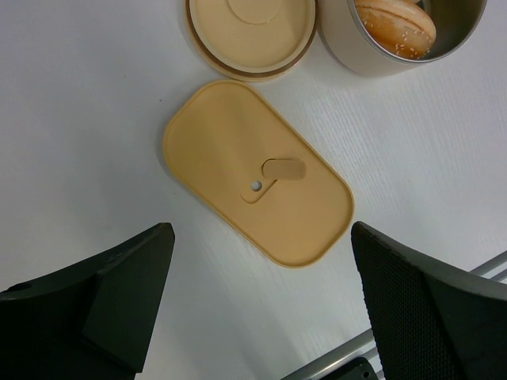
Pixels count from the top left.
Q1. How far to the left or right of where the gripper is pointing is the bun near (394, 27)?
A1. right by 10.2 cm

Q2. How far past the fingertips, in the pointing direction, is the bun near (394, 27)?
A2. around 16.4 cm

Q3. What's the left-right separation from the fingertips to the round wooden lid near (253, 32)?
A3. left by 0.7 cm

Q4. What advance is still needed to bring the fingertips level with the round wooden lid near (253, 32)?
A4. around 19.0 cm

